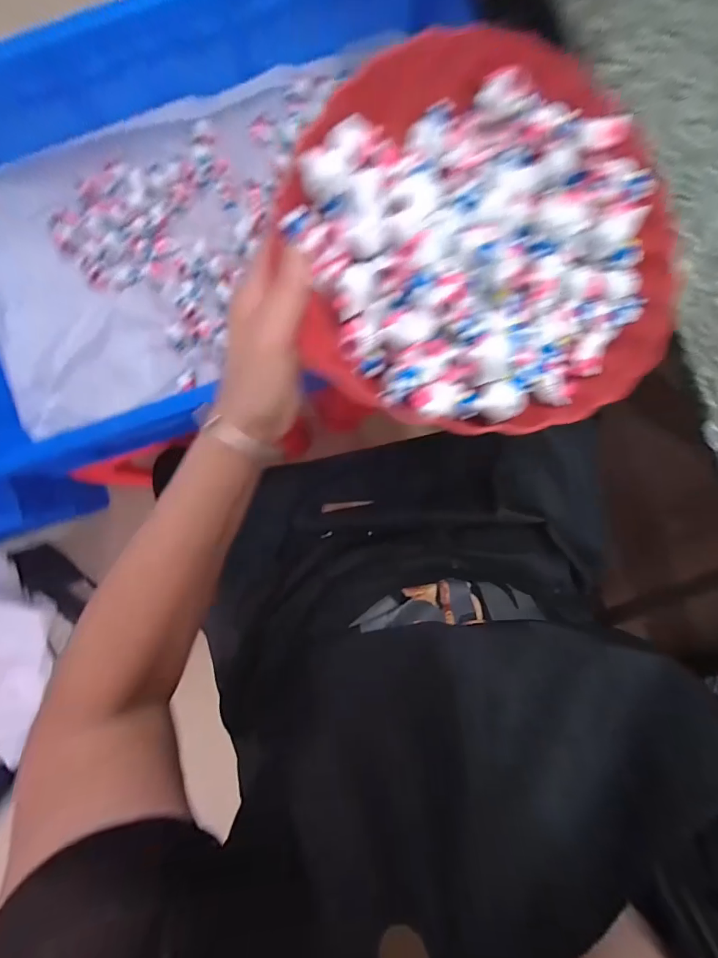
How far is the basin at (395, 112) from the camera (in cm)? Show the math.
Edges: (476, 25), (476, 434)
Physical size ≈ 24.8 cm
Size in the image = 434 - 25 = 409 px
Focal length ≈ 430 px
Depth = focal length · physical size / size in the image = 430 · 24.8 / 409 = 26.1 cm
